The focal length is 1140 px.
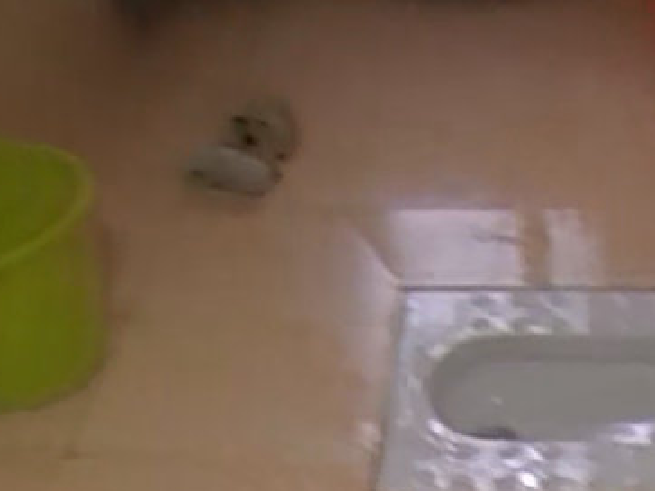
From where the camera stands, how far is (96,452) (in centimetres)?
159.3

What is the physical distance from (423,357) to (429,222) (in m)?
0.293

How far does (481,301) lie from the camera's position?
1.773 m

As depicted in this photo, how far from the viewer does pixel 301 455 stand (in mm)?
1613

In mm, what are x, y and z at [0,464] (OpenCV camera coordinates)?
(-436, 296, 1582)

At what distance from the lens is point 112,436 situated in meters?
1.619

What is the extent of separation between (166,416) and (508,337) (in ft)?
1.733

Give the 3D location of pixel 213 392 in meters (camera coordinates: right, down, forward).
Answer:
(-0.162, 0.212, 1.659)

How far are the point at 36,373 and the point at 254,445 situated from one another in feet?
1.097

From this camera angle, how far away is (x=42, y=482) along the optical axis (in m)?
1.565

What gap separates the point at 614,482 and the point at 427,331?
448mm

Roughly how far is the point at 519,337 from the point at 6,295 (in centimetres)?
75.1

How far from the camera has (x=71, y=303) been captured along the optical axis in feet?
5.304

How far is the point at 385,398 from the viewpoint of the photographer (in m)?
1.645

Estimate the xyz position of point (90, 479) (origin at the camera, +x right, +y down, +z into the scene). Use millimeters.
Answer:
(-315, 314, 1566)

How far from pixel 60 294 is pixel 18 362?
0.138 metres

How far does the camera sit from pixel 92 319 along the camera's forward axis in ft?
5.359

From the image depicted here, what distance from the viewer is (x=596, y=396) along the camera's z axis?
1713 mm
